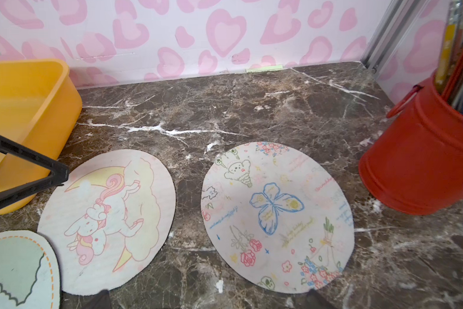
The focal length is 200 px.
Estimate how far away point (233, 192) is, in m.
0.256
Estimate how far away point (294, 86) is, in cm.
35.7
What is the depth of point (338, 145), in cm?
28.4
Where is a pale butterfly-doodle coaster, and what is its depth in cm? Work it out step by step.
Pixel: (277, 215)
Opposite edges: (240, 274), (314, 160)
Size in pixels = √((314 - 240)² + (274 - 160)²) = 136 px
Real size ≈ 17.0 cm
Distance = focal length × real size / size in pixels = 200 × 17.0 / 136 = 25.0 cm
